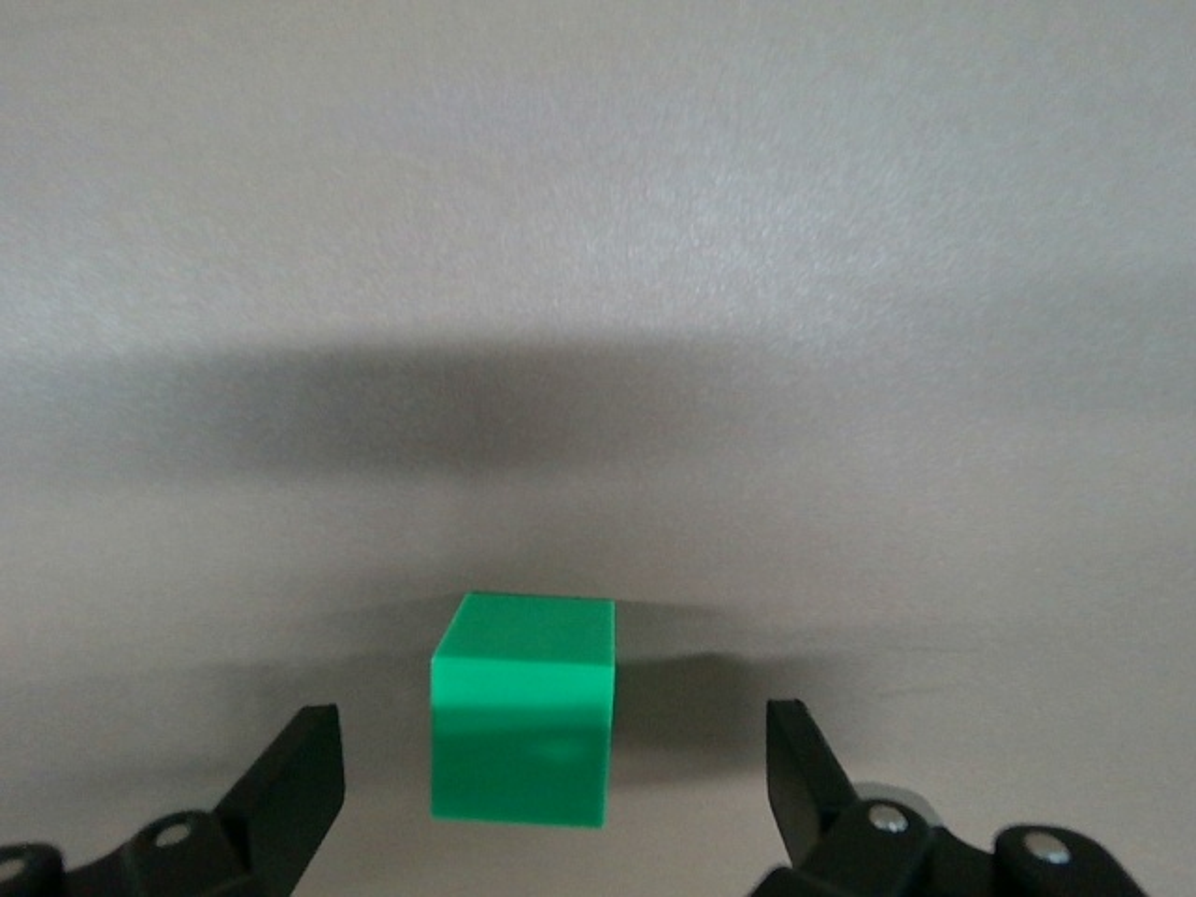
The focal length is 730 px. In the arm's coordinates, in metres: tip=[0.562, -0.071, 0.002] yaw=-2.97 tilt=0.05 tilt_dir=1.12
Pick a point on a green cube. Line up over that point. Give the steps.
Green cube: at (520, 662)
Going straight down, the gripper lands at: (555, 714)
Gap right in the picture: about -0.003 m
Gap up in the picture: about 0.027 m
Picture right, in the arm's axes = (cos(yaw), sin(yaw)) = (cos(-2.97), sin(-2.97)) = (-0.985, -0.171)
Picture up, in the arm's axes = (-sin(yaw), cos(yaw)) = (0.171, -0.985)
Move = gap right * picture right + gap up * picture up = -0.003 * (-0.985, -0.171) + 0.027 * (0.171, -0.985) = (0.008, -0.026) m
Goal = tip + move = (0.562, -0.071) + (0.008, -0.026) = (0.570, -0.097) m
Distance to move = sqrt(0.008^2 + (-0.026)^2) = 0.027 m
Already lined up (within 0.02 m)? 0.027 >= 0.02, so no
